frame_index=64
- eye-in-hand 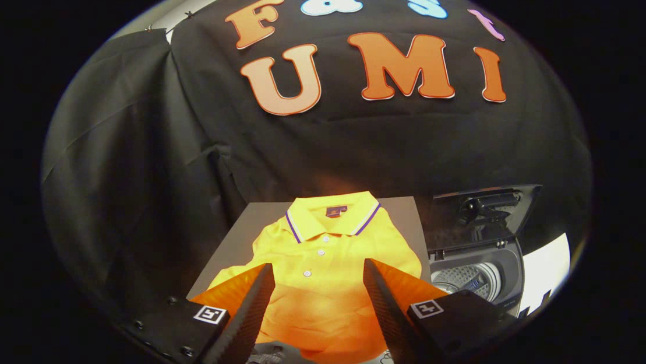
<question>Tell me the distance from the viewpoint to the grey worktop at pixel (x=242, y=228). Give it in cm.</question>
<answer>44.5 cm, roughly.</answer>
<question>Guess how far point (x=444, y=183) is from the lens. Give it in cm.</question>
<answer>70.7 cm.</answer>
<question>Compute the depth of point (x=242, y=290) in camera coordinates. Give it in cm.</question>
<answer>9.5 cm or so.</answer>
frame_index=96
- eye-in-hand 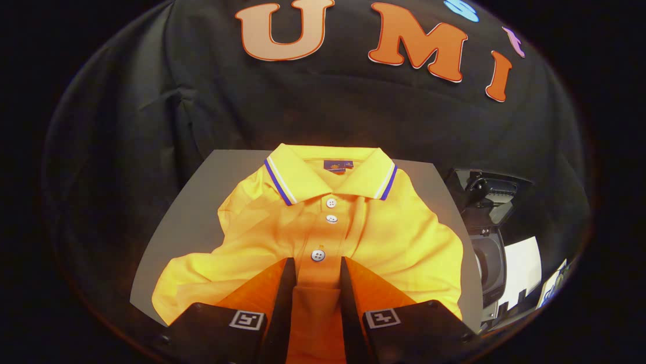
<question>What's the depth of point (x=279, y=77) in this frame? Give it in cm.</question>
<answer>50.6 cm, roughly.</answer>
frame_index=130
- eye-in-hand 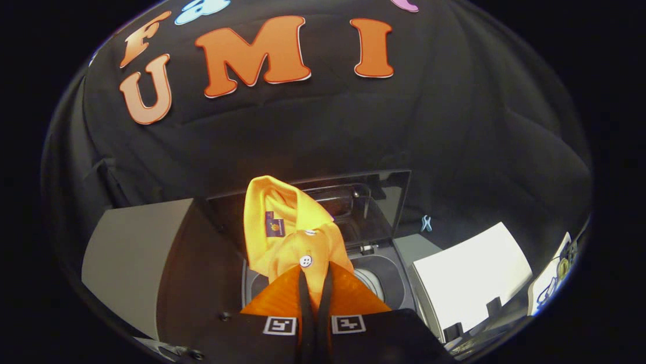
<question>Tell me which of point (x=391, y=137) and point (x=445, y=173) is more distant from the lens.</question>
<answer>Point (x=445, y=173) is deeper.</answer>
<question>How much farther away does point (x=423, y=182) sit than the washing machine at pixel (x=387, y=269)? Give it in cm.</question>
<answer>Point (x=423, y=182) is farther by 55.0 cm.</answer>
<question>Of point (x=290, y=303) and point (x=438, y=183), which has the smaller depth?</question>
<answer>Point (x=290, y=303), I think.</answer>
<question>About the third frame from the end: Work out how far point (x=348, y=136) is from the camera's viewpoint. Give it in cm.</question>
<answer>The camera is 67.9 cm from point (x=348, y=136).</answer>
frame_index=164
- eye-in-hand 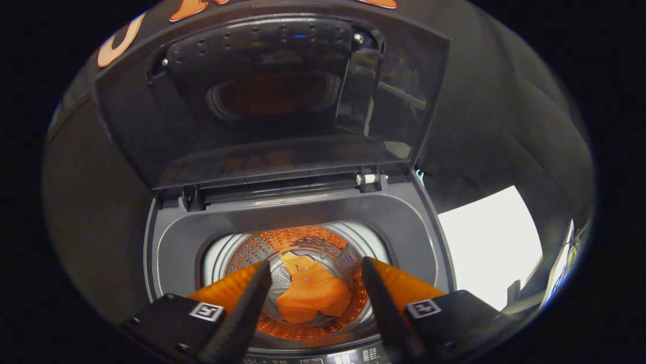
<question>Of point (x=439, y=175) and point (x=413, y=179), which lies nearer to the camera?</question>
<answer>Point (x=413, y=179).</answer>
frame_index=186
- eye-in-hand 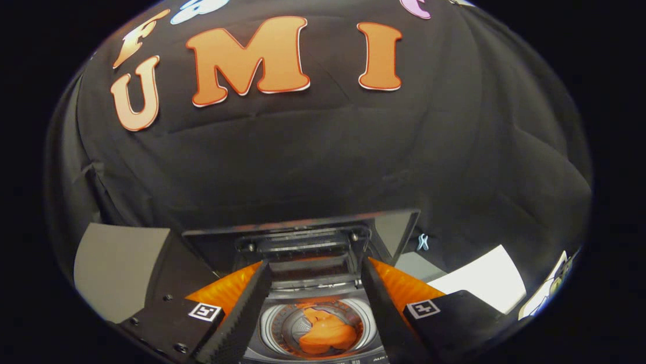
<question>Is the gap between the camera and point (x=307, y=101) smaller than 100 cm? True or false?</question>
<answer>True.</answer>
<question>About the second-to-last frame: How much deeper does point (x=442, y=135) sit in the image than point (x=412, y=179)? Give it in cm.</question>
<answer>I'd say 53.1 cm.</answer>
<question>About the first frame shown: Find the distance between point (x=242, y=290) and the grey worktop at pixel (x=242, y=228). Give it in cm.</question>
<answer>That's roughly 38.8 cm.</answer>
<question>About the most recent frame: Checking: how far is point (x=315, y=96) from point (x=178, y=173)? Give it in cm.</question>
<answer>Around 57.9 cm.</answer>
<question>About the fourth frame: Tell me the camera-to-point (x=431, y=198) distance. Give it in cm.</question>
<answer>I'd say 106.4 cm.</answer>
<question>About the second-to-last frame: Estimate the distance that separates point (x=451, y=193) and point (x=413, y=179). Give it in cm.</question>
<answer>Best guess: 96.8 cm.</answer>
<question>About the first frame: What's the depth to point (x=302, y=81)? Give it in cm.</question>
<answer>It's about 60.0 cm away.</answer>
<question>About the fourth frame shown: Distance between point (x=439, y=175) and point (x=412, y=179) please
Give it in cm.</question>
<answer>About 93.6 cm, straight-line.</answer>
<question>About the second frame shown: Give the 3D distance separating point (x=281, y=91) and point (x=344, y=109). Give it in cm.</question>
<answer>~22.3 cm</answer>
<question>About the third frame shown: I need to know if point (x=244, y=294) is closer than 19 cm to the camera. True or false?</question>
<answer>False.</answer>
